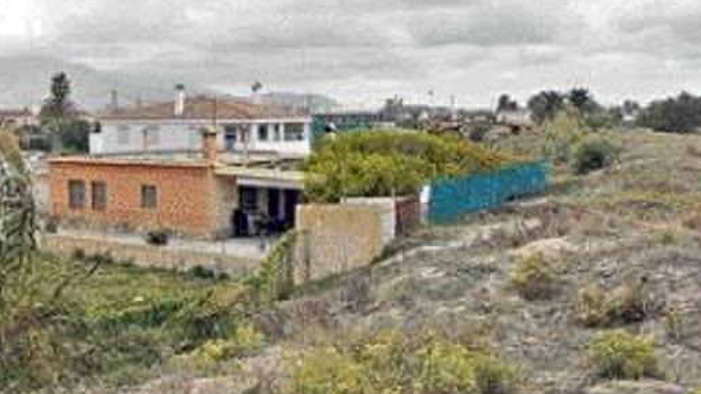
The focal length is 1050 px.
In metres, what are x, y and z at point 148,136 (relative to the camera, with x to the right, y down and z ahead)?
(-8.51, -2.57, 43.84)

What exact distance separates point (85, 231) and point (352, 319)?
23.3 metres

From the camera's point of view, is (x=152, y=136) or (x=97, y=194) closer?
(x=97, y=194)

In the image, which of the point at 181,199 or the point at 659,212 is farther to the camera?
the point at 181,199

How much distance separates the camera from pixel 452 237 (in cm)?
2234

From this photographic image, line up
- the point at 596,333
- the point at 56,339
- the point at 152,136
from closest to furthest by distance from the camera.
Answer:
1. the point at 596,333
2. the point at 56,339
3. the point at 152,136

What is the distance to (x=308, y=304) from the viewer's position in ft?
53.8

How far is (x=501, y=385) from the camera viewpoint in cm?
903

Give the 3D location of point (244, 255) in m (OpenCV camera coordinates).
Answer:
(-2.90, 1.59, 28.58)

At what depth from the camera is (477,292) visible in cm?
1447

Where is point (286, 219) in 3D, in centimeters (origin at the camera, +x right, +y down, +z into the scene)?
(-206, 73, 3378)

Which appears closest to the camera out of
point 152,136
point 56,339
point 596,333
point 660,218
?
point 596,333

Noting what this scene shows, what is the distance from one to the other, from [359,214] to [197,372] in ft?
41.9

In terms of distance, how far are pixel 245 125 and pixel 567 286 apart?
3232 centimetres

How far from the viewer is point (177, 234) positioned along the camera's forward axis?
33.4m

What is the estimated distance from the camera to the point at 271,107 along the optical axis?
165 feet

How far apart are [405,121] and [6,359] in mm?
64053

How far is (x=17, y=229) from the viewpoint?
13.0 m

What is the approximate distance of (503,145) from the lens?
2191 inches

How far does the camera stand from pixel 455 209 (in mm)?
26571

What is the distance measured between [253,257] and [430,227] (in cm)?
579

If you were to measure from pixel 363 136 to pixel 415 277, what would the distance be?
44.6 ft

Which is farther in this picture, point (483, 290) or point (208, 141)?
point (208, 141)
